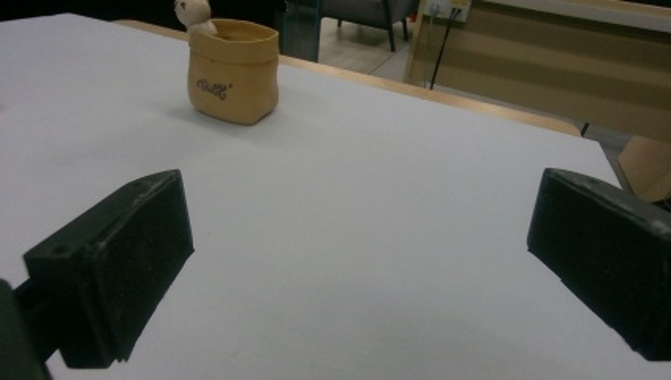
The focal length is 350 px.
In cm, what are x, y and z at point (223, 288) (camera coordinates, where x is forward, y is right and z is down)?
(18.2, -5.9, 5.3)

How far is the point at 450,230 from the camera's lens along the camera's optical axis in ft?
0.773

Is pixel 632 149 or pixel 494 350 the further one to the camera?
pixel 632 149

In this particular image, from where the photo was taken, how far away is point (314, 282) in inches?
7.51

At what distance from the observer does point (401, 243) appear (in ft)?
0.726

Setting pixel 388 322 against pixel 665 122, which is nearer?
pixel 388 322

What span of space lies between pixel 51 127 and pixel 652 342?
0.386m

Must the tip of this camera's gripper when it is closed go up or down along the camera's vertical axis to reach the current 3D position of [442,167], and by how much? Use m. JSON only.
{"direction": "up", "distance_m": 0.026}

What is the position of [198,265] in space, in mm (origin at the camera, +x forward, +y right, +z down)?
(193, -77, 43)

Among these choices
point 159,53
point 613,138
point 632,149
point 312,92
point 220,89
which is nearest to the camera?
point 220,89

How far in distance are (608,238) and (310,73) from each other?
43.5 cm

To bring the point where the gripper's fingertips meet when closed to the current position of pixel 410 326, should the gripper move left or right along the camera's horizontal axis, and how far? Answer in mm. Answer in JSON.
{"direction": "right", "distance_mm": 30}

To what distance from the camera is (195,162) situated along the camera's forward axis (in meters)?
0.271

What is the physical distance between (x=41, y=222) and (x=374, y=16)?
3.499m

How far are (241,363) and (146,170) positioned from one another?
171mm

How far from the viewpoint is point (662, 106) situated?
129.7 centimetres

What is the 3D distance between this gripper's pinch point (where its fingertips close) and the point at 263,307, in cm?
9.5

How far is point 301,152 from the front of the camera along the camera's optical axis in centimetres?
29.8

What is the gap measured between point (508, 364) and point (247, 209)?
173 millimetres

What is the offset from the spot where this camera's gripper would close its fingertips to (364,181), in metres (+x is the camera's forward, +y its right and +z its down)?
(0.160, 0.015, -0.013)

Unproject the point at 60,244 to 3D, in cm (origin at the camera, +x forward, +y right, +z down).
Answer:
(5.4, -4.3, 0.9)

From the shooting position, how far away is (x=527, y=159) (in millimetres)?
326

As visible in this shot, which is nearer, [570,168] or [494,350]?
[494,350]

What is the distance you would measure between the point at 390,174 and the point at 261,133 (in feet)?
0.408

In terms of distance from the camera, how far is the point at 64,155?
261 millimetres

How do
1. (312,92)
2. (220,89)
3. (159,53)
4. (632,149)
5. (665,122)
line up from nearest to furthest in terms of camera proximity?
(220,89)
(312,92)
(159,53)
(665,122)
(632,149)

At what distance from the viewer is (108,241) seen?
2.24 inches
